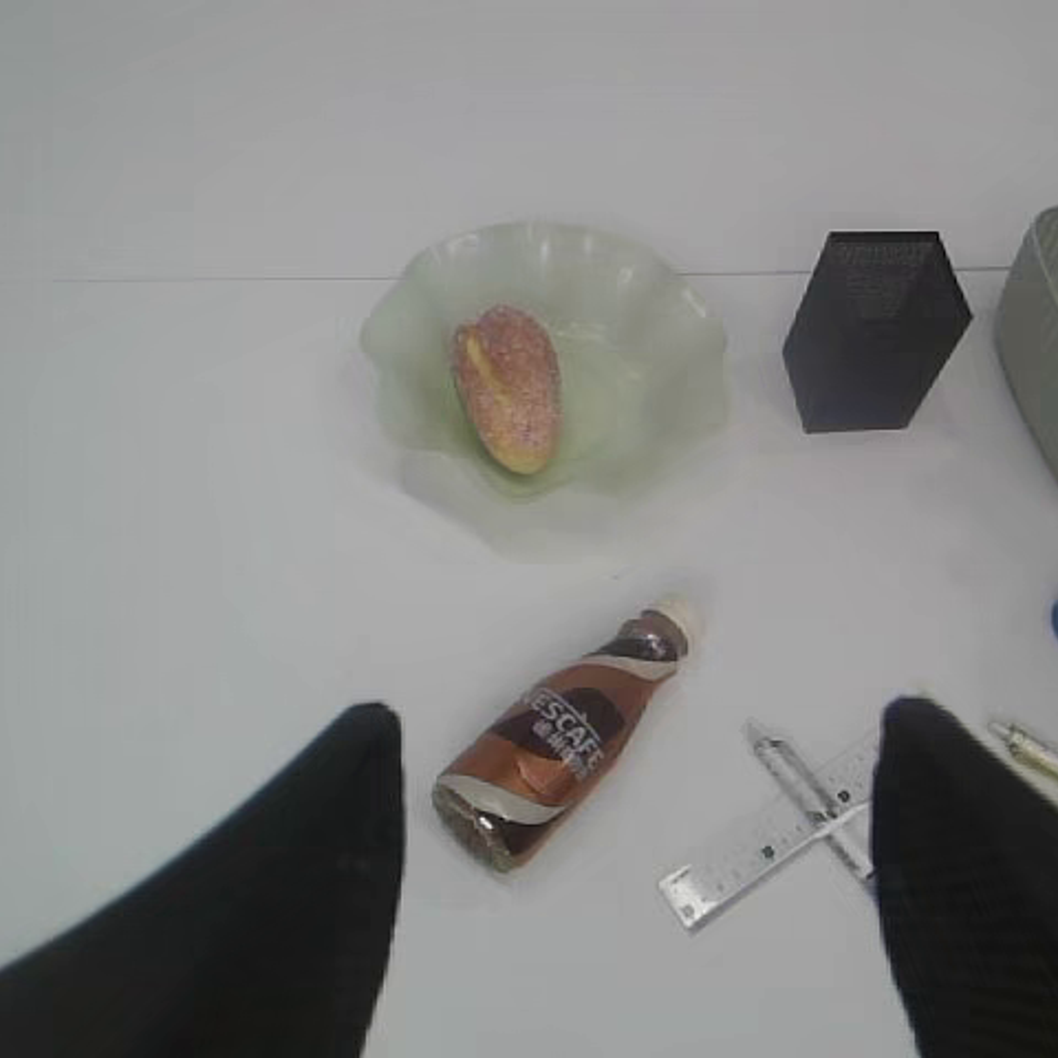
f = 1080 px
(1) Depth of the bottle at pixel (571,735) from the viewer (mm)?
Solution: I'd say 514mm.
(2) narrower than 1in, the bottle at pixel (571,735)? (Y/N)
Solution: N.
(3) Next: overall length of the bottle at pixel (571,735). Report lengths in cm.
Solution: Somewhere around 15.6cm.
